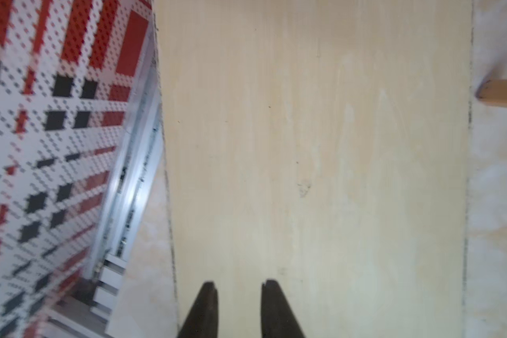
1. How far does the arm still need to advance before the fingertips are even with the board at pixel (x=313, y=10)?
around 8.8 inches
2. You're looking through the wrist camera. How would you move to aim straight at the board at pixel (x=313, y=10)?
right by 2.9 inches, up by 3.2 inches
